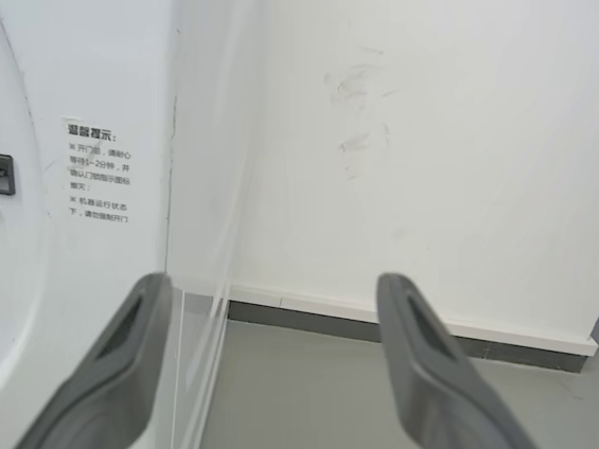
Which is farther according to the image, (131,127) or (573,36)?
(573,36)

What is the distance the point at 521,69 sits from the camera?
2.667 ft

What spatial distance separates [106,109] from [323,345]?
0.805 meters

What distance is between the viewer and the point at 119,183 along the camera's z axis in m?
0.250

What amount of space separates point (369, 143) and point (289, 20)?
0.225 meters

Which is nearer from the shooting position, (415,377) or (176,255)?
(415,377)

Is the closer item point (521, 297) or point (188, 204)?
point (188, 204)

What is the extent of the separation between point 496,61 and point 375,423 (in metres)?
0.581

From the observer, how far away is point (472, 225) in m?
0.914

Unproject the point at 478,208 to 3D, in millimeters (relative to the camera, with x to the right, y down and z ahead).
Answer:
(300, -27, 902)

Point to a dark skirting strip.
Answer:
(313,320)

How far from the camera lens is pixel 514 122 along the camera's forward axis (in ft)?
2.768

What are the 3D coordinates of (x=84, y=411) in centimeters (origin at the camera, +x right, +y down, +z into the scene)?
(-3.2, 2.8, 7.5)

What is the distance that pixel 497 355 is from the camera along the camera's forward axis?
3.331ft

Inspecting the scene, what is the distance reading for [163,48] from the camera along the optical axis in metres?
0.226

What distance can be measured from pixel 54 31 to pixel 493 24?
0.716m

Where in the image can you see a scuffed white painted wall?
(492, 42)

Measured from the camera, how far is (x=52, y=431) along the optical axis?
0.071m

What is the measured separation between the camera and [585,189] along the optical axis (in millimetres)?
881
